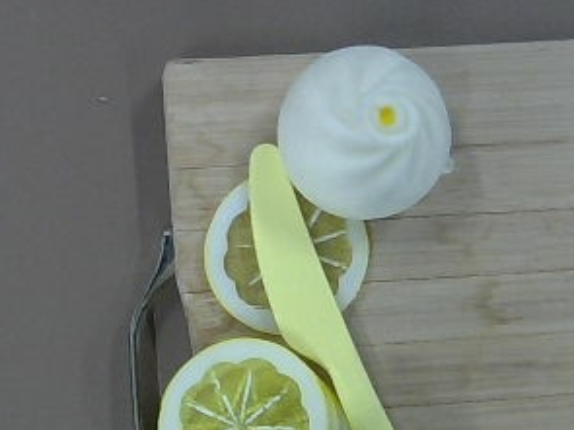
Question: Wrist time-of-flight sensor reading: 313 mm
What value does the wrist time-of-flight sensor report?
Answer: 313 mm

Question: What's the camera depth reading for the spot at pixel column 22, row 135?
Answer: The camera is 0.333m from the spot at pixel column 22, row 135.

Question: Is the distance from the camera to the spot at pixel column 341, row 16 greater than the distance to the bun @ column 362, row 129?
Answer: Yes.

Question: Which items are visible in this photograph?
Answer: Board, knife, lemon pieces, white bun-like object

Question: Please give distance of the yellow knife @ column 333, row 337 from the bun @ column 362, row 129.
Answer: roughly 0.074m

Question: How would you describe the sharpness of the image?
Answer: Slightly soft and grainy

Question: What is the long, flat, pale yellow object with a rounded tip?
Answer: A knife

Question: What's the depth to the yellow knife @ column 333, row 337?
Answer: 0.317m from the camera.

